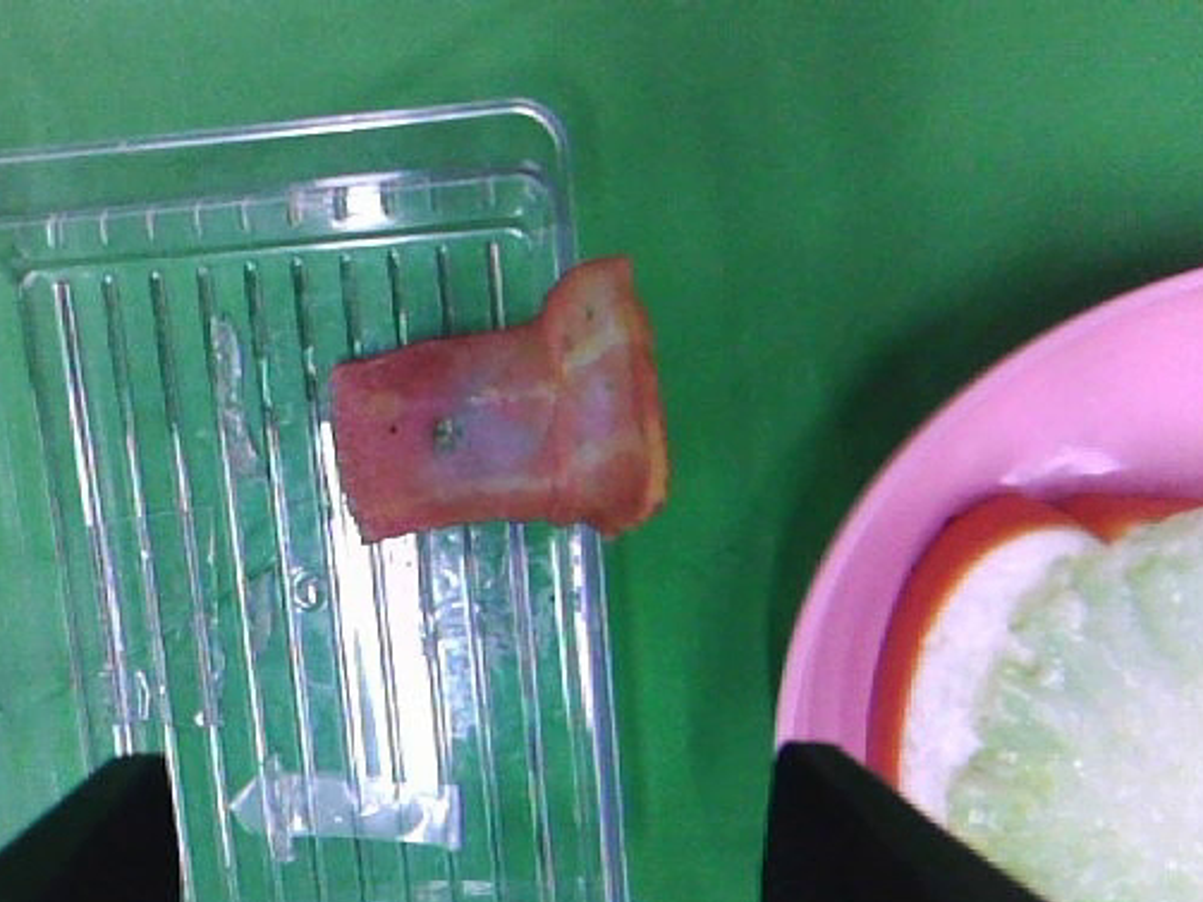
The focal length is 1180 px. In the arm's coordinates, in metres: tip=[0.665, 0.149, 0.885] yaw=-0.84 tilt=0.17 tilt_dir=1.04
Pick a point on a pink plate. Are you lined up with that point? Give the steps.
Pink plate: at (1118, 400)
Going straight down, the gripper lands at: (488, 528)
Gap right in the image ≈ 0.131 m
Gap up in the image ≈ 0.033 m
Image right, in the arm's axes = (cos(yaw), sin(yaw)) = (cos(-0.84), sin(-0.84)) = (0.667, -0.745)
Image up, in the arm's axes = (-sin(yaw), cos(yaw)) = (0.745, 0.667)
Move = gap right × image right + gap up × image up = 0.131 × (0.667, -0.745) + 0.033 × (0.745, 0.667) = (0.112, -0.076) m
Goal = tip + move = (0.665, 0.149) + (0.112, -0.076) = (0.777, 0.073) m
Distance to move = √(0.112² + (-0.076)²) = 0.135 m
Lined up (within 0.02 m)? 0.135 ≥ 0.02, so no
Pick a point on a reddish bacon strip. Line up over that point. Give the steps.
Reddish bacon strip: at (532, 419)
Going straight down, the gripper lands at: (488, 528)
Gap right in the image ≈ 0.009 m
Gap up in the image ≈ 0.025 m
Image right, in the arm's axes = (cos(yaw), sin(yaw)) = (cos(-0.84), sin(-0.84)) = (0.667, -0.745)
Image up, in the arm's axes = (-sin(yaw), cos(yaw)) = (0.745, 0.667)
Move = gap right × image right + gap up × image up = 0.009 × (0.667, -0.745) + 0.025 × (0.745, 0.667) = (0.025, 0.010) m
Goal = tip + move = (0.665, 0.149) + (0.025, 0.010) = (0.690, 0.159) m
Distance to move = √(0.025² + 0.010²) = 0.027 m
Lined up already (within 0.02 m)? 0.027 ≥ 0.02, so no
